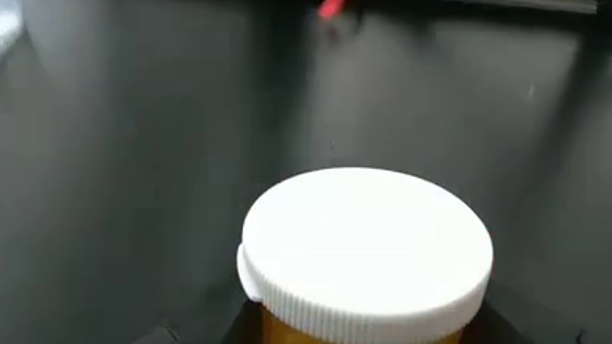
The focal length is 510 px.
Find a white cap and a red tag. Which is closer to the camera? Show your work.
White cap: pixel (363, 258), depth: about 8.5 cm
Red tag: pixel (332, 7), depth: about 52.5 cm
Comparison: 8.5 < 52.5
Closer to the camera: white cap
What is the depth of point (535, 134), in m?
0.412
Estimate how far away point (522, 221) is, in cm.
34.4
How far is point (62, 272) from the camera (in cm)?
28.8
